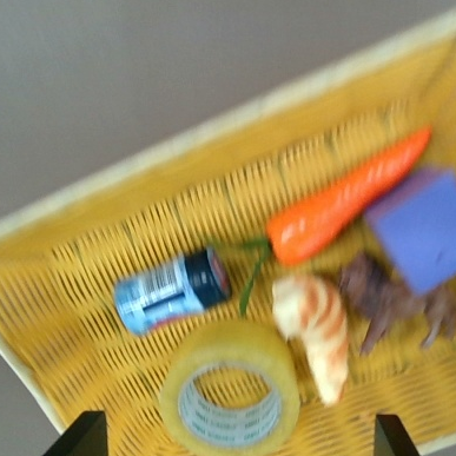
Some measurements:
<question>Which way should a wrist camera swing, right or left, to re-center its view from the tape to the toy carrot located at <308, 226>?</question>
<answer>right</answer>
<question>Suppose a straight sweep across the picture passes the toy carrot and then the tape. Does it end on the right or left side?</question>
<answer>left</answer>
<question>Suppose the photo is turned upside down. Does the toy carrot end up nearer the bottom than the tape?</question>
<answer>yes</answer>
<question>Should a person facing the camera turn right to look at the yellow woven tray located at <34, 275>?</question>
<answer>yes</answer>
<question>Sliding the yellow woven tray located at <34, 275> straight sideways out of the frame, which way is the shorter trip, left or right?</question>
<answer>left</answer>
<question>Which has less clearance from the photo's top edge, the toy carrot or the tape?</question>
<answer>the toy carrot</answer>
